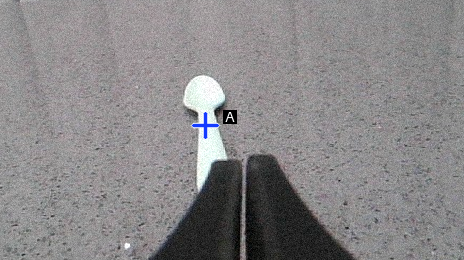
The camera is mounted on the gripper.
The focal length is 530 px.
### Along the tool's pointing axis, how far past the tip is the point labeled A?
Approximately 0.226 m

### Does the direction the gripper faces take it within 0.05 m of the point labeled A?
No

